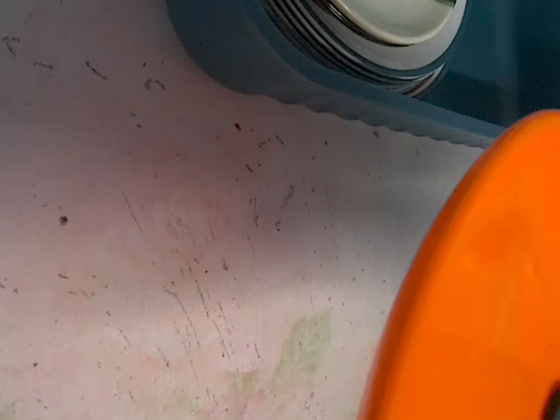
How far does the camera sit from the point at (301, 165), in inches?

11.8 inches

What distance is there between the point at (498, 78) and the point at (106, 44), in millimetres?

324 millimetres

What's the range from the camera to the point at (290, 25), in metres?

0.236 metres

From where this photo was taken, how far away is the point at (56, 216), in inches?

8.6 inches

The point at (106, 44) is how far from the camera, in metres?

0.239 metres

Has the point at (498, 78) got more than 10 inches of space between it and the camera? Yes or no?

yes

